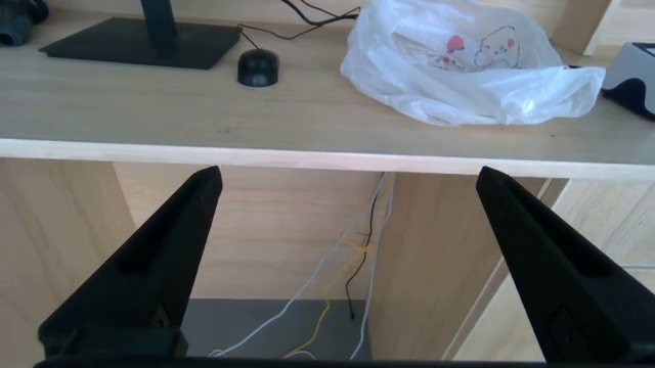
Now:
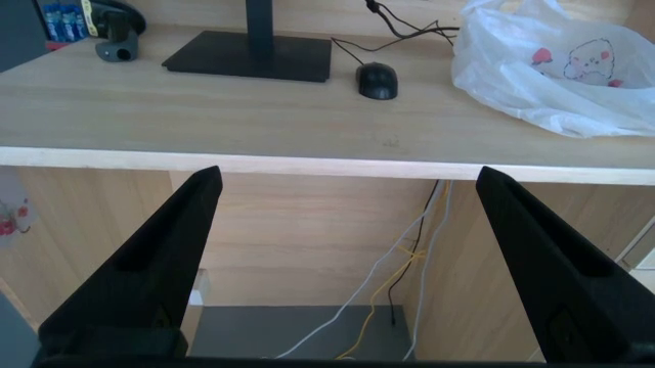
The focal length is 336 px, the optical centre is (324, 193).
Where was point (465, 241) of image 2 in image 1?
[403, 236]
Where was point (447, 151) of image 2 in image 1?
[282, 139]
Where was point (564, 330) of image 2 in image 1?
on the gripper
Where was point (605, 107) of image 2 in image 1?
[460, 94]
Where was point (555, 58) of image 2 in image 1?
[466, 46]
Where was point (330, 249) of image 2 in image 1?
[282, 242]
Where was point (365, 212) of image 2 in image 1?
[314, 205]
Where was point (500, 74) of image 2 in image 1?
[369, 59]
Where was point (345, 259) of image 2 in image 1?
[298, 252]
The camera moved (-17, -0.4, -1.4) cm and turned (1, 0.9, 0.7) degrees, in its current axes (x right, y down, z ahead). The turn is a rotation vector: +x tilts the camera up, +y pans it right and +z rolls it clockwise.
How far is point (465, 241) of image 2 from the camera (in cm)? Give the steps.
In image 1: (403, 236)
Lens distortion: small
Without the rotation = (403, 236) rotated by (-1, -0.9, -0.7) degrees = (398, 241)
Parallax in x = 398 - 465 = -67 px
Pixels from centre = 398 - 324 = 74 px
Depth = (focal length * move right - pixels from centre * move ahead) / parallax = (336 * (-17) - 74 * (-1.4)) / (-67) = (-5712 - (-103.6)) / (-67) = -5608.4 / (-67) = 83.7 cm
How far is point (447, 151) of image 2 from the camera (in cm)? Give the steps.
In image 1: (282, 139)
Lens distortion: small
Without the rotation = (282, 139) rotated by (-1, -0.9, -0.7) degrees = (276, 145)
Parallax in x = 276 - 447 = -171 px
Pixels from centre = 276 - 324 = -48 px
Depth = (focal length * move right - pixels from centre * move ahead) / parallax = (336 * (-17) - (-48) * (-1.4)) / (-171) = (-5712 - 67.2) / (-171) = -5779.2 / (-171) = 33.8 cm
